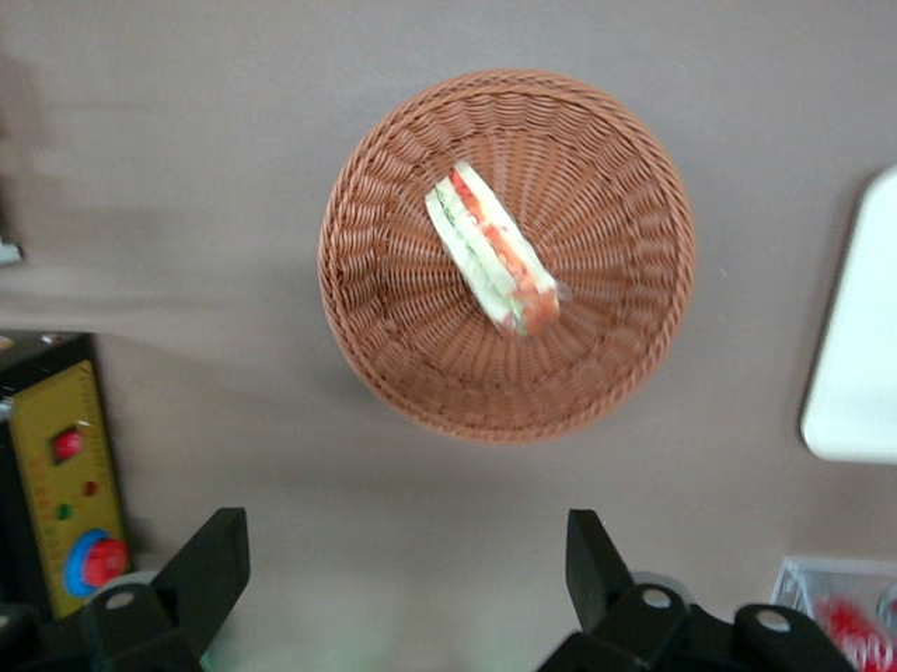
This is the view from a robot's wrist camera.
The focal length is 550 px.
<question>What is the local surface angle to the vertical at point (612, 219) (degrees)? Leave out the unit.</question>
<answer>83</answer>
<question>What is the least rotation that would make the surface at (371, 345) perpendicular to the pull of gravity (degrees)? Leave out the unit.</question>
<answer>63</answer>
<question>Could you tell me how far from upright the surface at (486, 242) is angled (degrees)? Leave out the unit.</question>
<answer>35</answer>
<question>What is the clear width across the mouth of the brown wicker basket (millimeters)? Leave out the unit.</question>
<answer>271</answer>
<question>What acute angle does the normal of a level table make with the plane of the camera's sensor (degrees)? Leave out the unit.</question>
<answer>74</answer>
